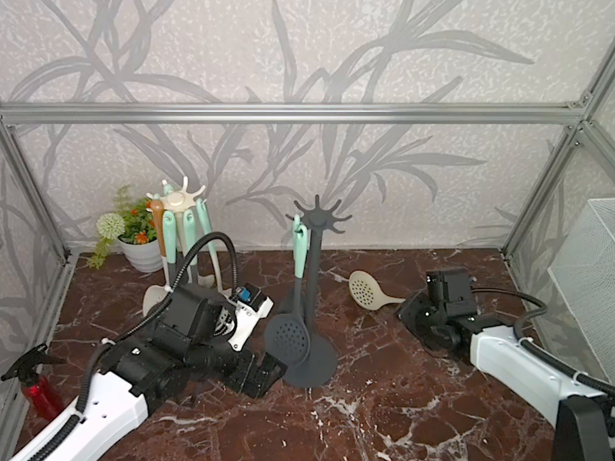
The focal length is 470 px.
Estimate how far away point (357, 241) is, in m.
1.259
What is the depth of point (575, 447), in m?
0.467
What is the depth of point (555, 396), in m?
0.512
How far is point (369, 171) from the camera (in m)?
1.096
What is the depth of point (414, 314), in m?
0.848
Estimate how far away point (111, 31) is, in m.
0.858
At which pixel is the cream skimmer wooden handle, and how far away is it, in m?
(158, 206), 0.727 m
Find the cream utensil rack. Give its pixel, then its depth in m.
(180, 201), 0.743 m
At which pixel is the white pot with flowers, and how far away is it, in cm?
(135, 238), 109.7 cm
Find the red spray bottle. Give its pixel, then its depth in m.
(27, 369), 0.834 m
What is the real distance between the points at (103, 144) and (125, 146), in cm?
4.8
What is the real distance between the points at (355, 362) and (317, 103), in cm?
54.7
